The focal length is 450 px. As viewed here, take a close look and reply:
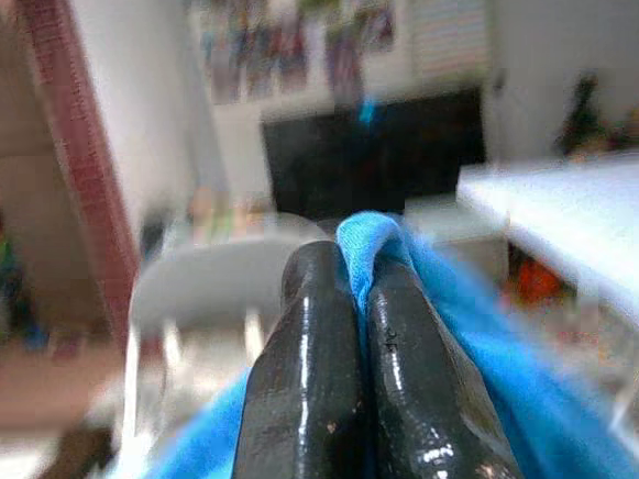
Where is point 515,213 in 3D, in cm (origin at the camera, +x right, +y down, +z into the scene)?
(35.4, -4.7, 80.3)

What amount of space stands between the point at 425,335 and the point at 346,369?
0.01m

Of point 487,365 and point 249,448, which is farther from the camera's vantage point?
point 487,365

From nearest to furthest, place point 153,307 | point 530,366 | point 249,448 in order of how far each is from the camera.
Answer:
point 249,448
point 530,366
point 153,307

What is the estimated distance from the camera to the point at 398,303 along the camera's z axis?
0.07 meters

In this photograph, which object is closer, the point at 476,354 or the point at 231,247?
the point at 476,354

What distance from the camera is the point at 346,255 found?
0.284ft

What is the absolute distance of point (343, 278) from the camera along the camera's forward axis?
0.08 meters

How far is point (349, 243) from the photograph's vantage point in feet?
0.29

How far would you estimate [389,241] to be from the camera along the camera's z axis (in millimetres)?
91

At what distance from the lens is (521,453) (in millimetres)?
75

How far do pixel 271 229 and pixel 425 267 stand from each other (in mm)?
784

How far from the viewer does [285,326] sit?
2.68 inches

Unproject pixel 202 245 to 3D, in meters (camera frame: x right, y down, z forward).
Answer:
(-0.232, 0.012, 0.887)

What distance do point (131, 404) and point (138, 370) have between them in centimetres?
8.9

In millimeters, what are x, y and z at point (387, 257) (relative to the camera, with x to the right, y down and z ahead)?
(13, 4, 86)

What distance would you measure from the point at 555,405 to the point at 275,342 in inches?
2.02

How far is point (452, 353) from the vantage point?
0.06 metres

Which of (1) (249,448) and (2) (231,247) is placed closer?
(1) (249,448)

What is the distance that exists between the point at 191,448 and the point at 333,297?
48 mm

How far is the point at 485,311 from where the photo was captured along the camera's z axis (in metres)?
0.10

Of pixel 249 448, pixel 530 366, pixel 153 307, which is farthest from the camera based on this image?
pixel 153 307

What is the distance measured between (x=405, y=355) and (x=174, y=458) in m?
0.06
